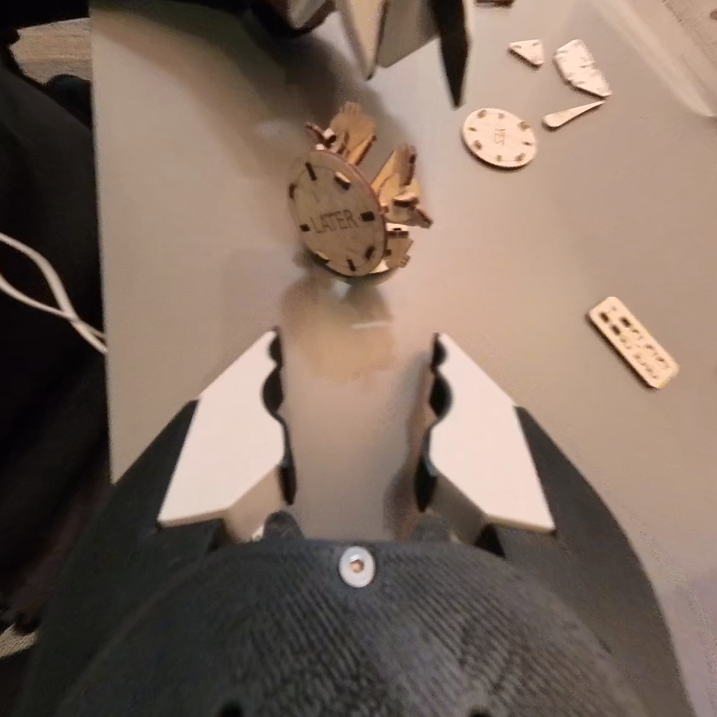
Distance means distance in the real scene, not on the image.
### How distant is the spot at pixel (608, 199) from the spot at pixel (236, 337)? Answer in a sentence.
The distance from the spot at pixel (236, 337) to the spot at pixel (608, 199) is 0.263 m.

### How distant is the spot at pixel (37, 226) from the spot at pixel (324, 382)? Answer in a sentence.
The distance from the spot at pixel (324, 382) to the spot at pixel (37, 226) is 0.161 m.

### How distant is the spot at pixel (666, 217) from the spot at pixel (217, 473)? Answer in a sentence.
The distance from the spot at pixel (217, 473) to the spot at pixel (666, 217) is 0.313 m.

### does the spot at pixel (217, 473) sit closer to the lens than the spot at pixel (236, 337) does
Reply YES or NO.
YES.

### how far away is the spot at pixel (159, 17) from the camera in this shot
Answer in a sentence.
As far as I can tell, the spot at pixel (159, 17) is 0.206 m from the camera.

